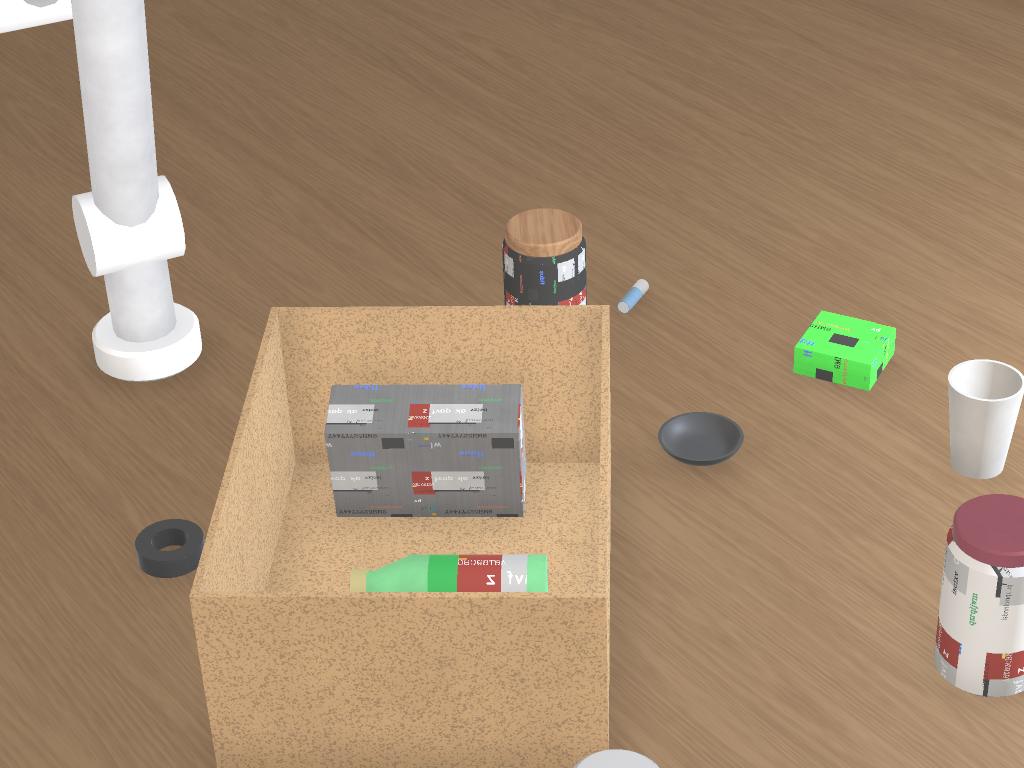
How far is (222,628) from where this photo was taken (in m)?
1.43

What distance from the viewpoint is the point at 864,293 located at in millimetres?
2058

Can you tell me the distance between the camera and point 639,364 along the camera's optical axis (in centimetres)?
196.0

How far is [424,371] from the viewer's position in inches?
69.74

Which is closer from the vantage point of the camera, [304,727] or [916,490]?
[304,727]

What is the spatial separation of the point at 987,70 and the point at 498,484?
1102 mm

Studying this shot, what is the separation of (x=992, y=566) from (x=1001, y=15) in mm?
1361

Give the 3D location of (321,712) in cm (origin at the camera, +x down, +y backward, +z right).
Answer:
(24.6, -147.3, -14.3)

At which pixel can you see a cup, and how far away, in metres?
(982, 415), 1.734 metres

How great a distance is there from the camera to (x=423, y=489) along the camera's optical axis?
1.74 m

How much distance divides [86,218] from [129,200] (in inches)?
1.90

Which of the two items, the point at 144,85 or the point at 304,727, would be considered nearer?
the point at 304,727

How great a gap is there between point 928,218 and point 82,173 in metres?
0.99

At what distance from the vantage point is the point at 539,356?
1.76 m

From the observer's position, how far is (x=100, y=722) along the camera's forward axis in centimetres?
155.7

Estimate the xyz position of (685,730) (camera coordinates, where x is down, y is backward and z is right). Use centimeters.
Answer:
(26.9, -152.6, 13.5)

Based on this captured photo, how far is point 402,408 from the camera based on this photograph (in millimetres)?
1711

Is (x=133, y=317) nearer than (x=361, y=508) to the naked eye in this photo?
No
